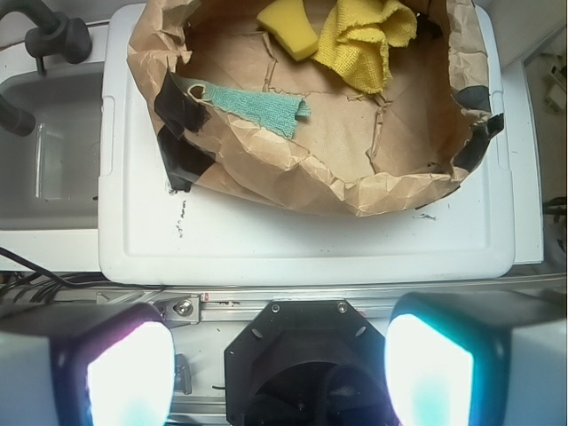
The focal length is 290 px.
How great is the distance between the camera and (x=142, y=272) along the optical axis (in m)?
0.277

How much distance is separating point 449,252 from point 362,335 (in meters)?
0.122

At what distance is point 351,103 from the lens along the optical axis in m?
0.285

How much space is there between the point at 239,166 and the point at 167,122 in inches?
2.16

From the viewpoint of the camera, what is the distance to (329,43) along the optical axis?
263mm

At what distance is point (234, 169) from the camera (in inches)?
7.21

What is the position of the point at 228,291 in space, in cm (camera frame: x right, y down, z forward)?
(-3.9, 7.0, 27.6)

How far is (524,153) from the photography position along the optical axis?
28.4 cm

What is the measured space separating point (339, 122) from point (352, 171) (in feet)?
0.166

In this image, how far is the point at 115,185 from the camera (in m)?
0.284

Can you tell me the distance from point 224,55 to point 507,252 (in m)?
0.344

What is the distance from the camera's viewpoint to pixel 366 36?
23.3cm

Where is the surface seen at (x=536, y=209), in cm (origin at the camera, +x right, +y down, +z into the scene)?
(27.8, -0.9, 28.1)

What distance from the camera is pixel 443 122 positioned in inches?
10.68

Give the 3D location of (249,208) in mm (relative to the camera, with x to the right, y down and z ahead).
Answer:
(-19, -9, 280)

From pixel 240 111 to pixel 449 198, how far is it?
8.58 inches

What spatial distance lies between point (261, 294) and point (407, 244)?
5.80 inches

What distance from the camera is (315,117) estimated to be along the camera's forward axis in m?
0.284

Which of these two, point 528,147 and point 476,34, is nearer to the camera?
point 476,34

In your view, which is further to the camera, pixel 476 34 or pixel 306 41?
pixel 306 41
